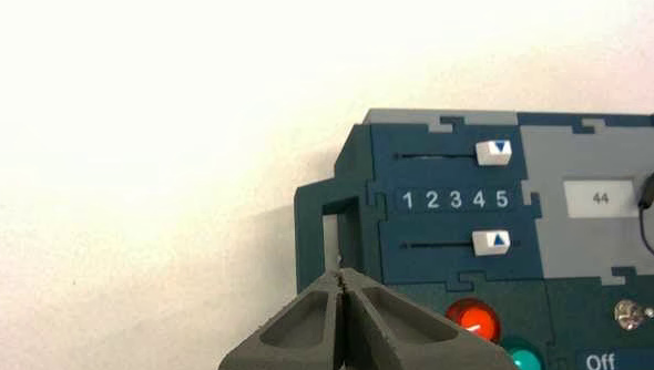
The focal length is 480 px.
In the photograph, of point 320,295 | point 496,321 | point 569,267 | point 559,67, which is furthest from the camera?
point 559,67

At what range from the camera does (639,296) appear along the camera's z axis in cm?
29.4

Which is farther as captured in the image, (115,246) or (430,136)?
(115,246)

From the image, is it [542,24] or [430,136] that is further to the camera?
[542,24]

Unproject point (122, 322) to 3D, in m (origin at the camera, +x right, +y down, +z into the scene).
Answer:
(-0.140, 0.095, 0.319)

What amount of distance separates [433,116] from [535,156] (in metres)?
0.070

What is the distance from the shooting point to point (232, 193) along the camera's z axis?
0.357 metres

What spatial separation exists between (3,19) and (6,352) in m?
0.253

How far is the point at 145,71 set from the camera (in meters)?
0.374

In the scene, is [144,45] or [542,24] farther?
[542,24]

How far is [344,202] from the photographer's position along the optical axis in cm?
28.7

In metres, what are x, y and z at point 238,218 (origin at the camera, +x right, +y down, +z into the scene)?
(-0.065, 0.025, 0.352)

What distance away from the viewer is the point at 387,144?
0.297 metres

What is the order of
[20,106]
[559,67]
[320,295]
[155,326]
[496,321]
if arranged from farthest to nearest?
[559,67], [20,106], [155,326], [496,321], [320,295]

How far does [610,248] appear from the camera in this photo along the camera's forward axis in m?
0.301

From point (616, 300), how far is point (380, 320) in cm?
25.6

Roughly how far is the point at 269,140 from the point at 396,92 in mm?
114

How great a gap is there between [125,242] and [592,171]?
31.8cm

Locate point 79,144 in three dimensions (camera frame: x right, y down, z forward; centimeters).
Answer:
(-18.4, -3.0, 34.9)

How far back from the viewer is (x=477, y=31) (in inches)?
17.17

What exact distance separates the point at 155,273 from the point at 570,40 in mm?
411

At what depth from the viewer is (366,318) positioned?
103 mm

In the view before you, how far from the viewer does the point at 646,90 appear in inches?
17.66
